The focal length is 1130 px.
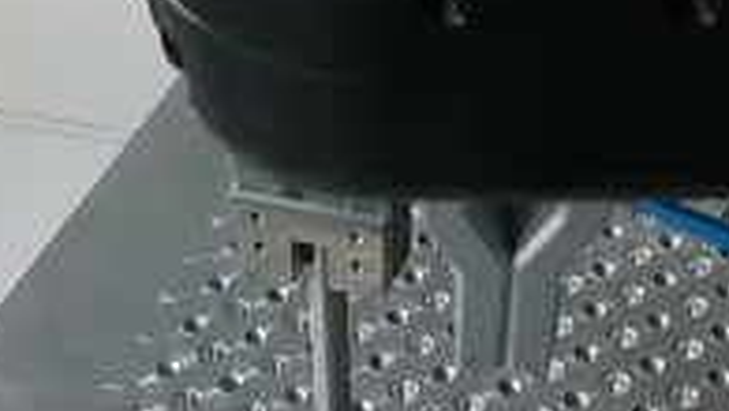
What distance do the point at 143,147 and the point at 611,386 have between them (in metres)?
0.197

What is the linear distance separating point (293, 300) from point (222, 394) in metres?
0.044

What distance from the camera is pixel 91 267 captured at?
37.8cm

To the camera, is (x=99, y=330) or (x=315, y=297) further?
(x=99, y=330)

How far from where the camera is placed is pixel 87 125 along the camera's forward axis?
1599mm

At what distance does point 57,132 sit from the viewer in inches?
63.94

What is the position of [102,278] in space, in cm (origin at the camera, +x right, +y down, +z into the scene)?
(-8.5, 2.4, 37.4)

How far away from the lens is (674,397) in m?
0.332

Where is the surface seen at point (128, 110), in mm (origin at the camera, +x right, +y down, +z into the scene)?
(-318, -128, 1567)

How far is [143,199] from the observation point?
15.96 inches

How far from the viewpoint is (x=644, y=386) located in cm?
33.2

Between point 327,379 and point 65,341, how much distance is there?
138mm

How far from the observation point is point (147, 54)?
1497mm

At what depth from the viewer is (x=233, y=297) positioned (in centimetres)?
36.5

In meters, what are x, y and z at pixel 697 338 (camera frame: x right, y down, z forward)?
(0.103, 0.041, 0.347)

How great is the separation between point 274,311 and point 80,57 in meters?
1.233

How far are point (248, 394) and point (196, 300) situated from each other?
45mm

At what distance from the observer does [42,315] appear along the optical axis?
1.183 ft

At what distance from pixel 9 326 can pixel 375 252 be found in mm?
191
